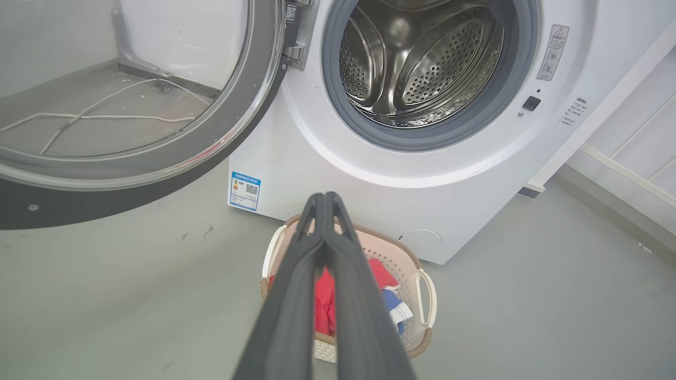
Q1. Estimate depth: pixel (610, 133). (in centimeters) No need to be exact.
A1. about 136 centimeters

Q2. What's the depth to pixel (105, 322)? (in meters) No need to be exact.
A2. about 0.43 meters

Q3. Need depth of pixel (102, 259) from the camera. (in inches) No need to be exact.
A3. about 20 inches

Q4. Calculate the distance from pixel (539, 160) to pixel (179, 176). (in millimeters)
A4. about 602 millimeters

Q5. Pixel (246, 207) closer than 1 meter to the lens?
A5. yes

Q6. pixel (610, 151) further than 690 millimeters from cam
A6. yes

